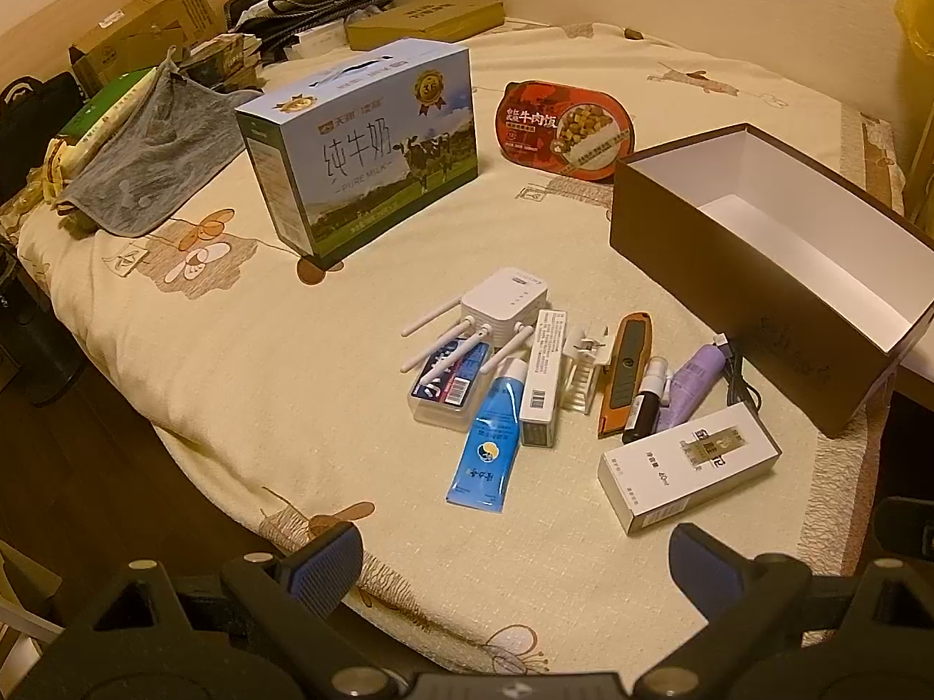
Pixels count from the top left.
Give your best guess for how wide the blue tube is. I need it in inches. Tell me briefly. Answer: 1.7 inches, roughly.
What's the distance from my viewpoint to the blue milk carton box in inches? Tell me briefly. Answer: 21.2 inches.
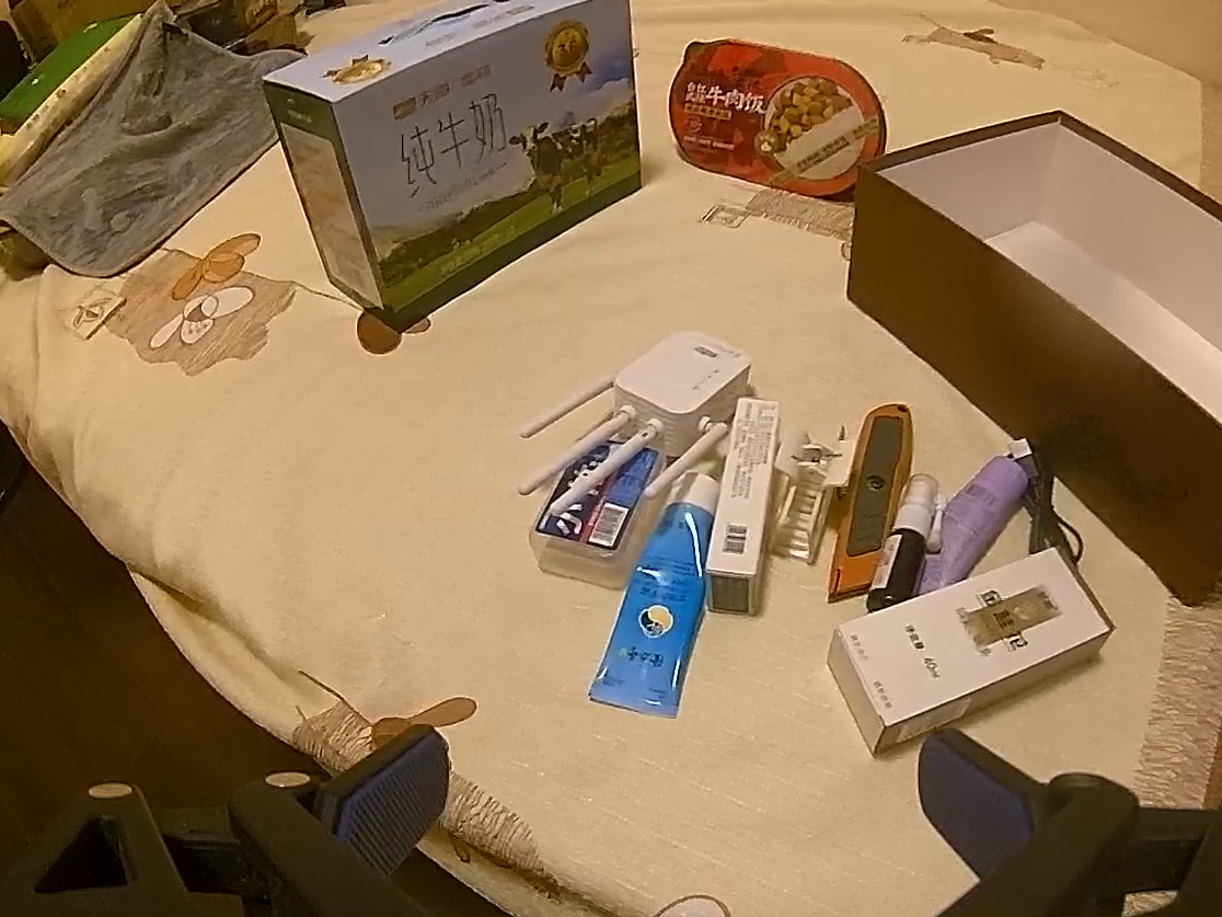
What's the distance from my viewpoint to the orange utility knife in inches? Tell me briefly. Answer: 19.5 inches.
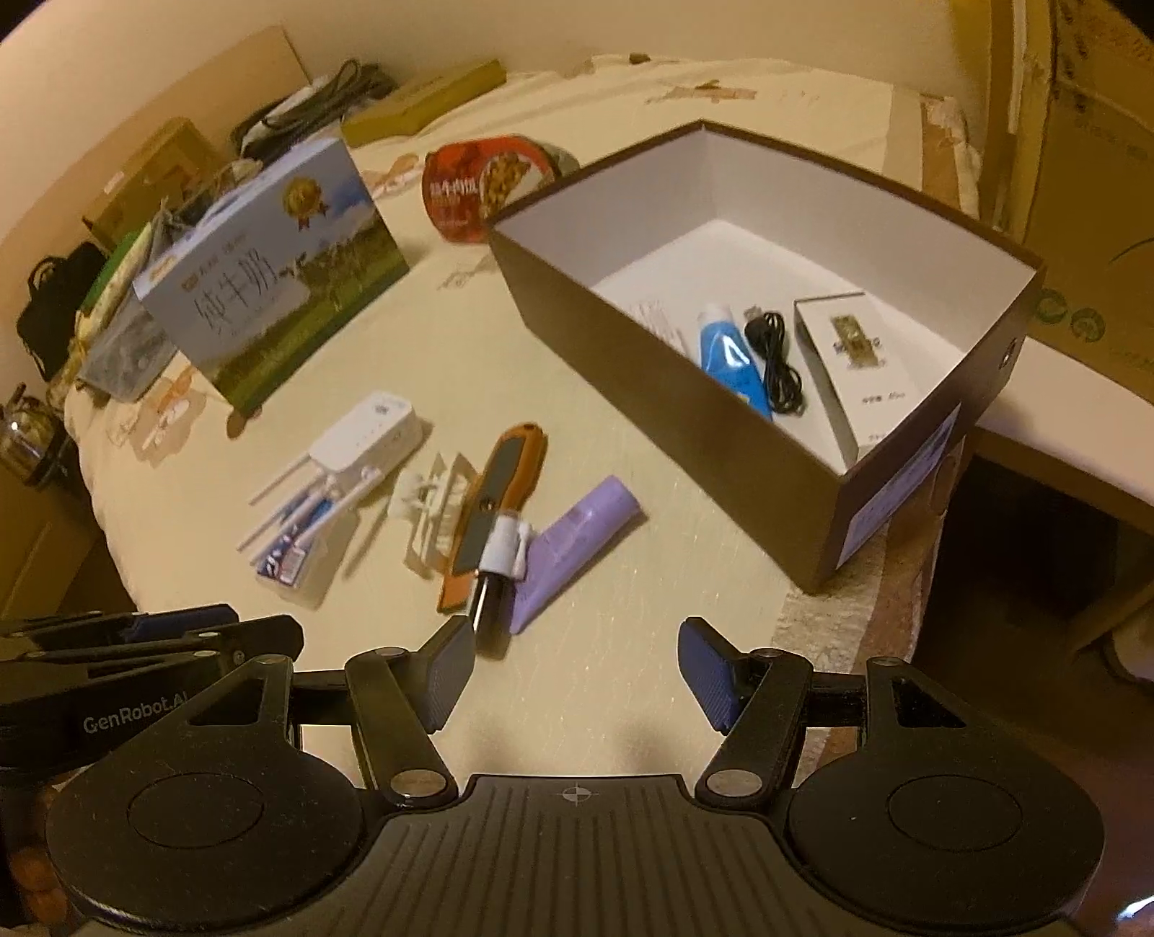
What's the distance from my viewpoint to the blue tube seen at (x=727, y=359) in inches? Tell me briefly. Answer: 14.5 inches.
